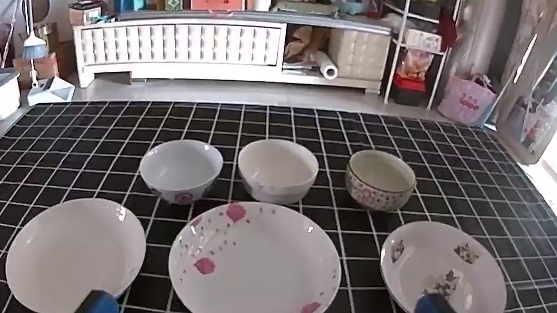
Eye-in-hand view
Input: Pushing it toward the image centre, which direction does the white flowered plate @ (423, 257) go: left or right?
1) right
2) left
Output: 2) left
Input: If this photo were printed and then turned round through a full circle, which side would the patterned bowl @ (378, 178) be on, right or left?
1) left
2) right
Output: 2) right
